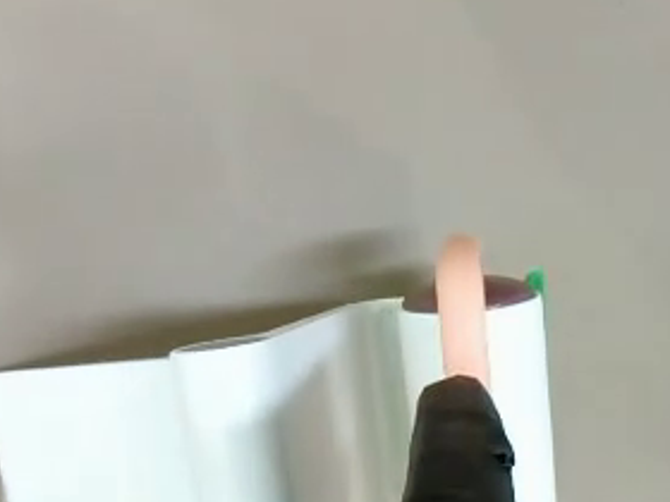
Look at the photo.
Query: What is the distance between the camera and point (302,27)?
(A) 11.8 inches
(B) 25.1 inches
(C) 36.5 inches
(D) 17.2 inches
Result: (A)
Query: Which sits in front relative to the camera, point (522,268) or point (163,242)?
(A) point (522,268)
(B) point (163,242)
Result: (B)
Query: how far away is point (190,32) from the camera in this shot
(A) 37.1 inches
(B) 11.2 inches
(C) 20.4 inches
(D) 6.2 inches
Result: (B)
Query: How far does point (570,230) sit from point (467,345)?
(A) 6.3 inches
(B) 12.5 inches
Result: (A)
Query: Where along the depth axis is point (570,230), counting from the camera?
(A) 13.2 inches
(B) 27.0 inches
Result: (A)
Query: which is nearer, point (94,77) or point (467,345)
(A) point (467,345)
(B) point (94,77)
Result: (A)
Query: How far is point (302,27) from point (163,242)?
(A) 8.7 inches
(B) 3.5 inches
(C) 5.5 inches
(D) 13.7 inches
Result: (B)
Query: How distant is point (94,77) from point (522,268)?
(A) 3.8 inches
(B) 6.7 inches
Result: (B)
